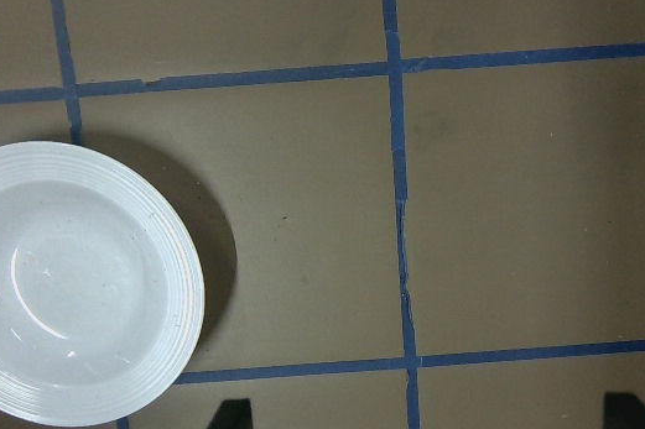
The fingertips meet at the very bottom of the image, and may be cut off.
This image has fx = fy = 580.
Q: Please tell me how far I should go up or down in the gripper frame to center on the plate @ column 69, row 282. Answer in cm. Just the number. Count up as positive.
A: -3.9
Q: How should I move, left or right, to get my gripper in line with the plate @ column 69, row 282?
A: left
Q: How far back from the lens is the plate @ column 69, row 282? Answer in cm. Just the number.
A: 45.4
